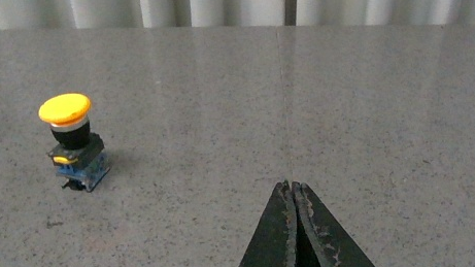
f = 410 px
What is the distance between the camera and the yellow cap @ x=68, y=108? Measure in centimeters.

31.8

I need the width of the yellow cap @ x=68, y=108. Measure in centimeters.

3.8

